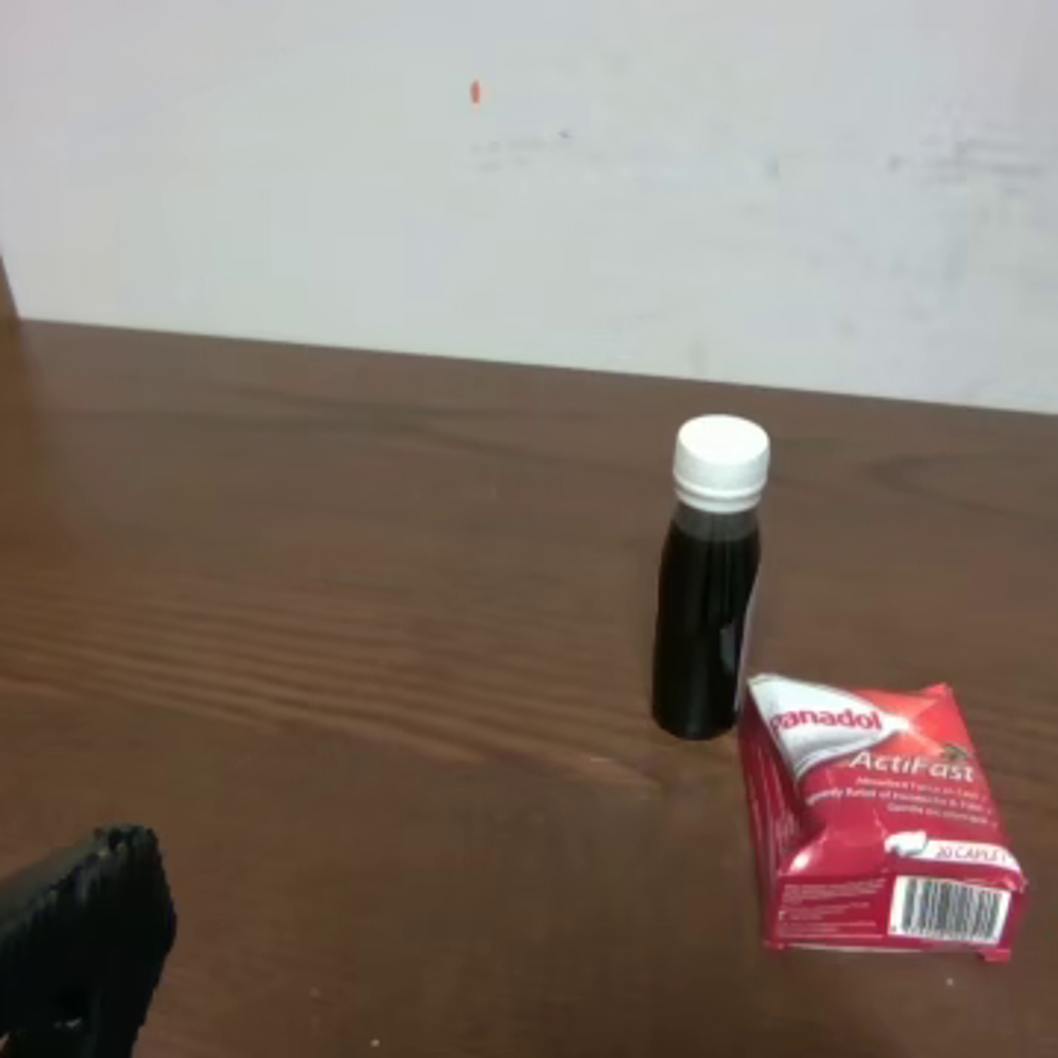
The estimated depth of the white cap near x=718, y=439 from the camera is 30 centimetres.
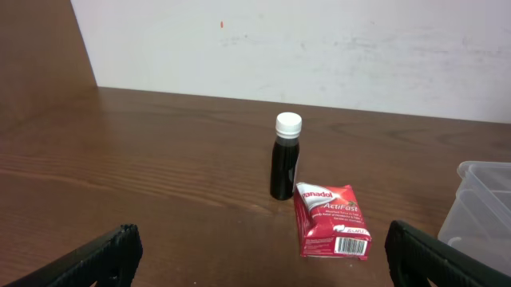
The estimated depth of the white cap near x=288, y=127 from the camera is 30 centimetres.
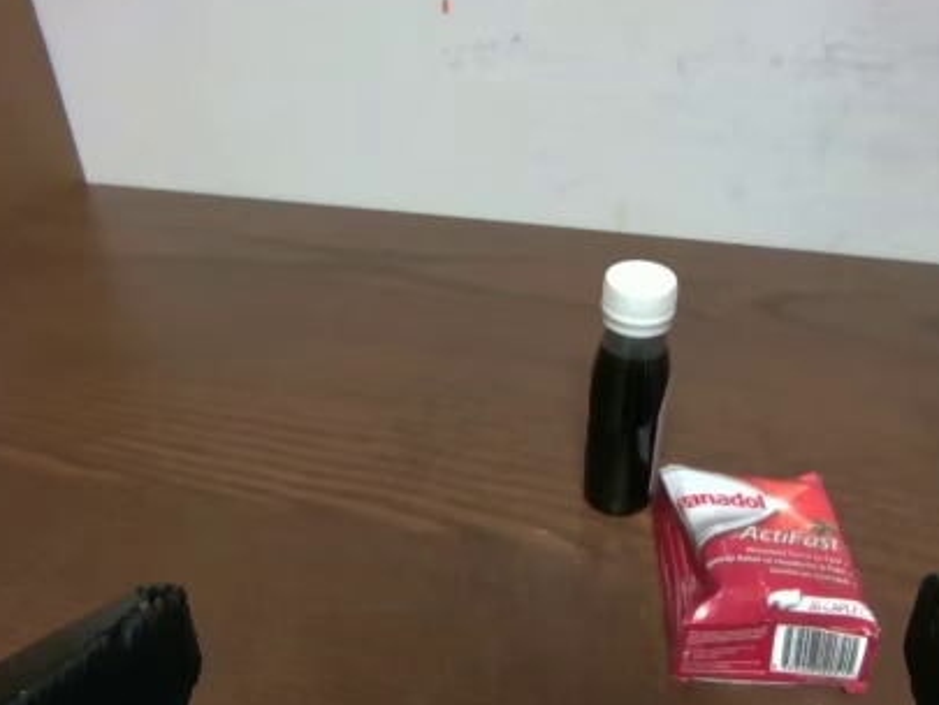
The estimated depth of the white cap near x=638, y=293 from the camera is 30 centimetres.
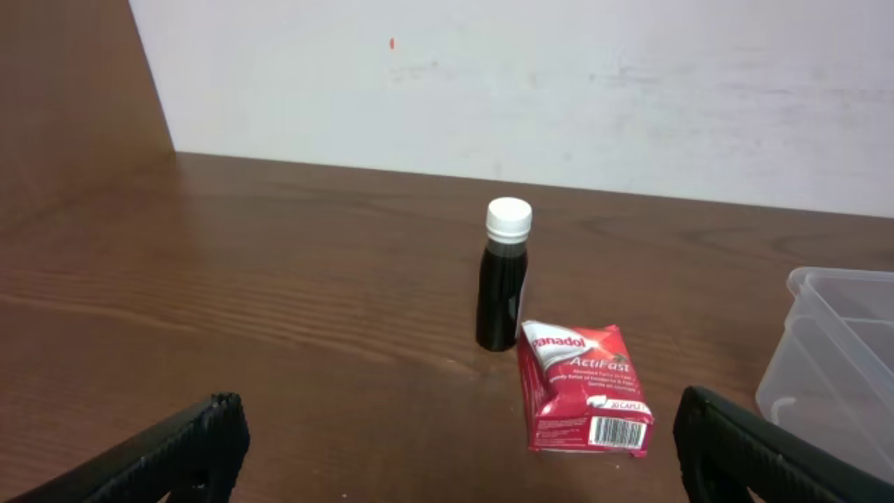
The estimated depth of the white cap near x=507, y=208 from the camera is 30 centimetres.
